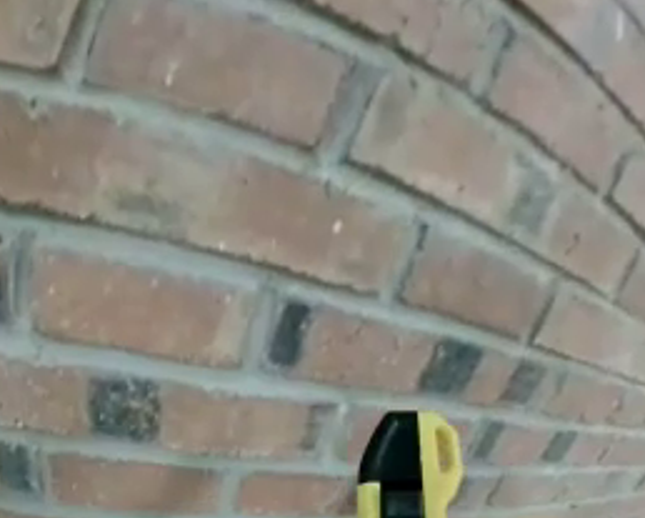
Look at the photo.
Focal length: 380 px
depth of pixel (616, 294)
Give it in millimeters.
around 255 millimeters
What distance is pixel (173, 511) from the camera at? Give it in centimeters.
around 21.3 centimeters
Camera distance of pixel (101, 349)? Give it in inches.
around 7.2 inches
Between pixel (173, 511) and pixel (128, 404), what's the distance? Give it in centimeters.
around 8.8 centimeters
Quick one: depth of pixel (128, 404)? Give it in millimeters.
around 192 millimeters
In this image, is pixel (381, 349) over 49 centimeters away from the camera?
no
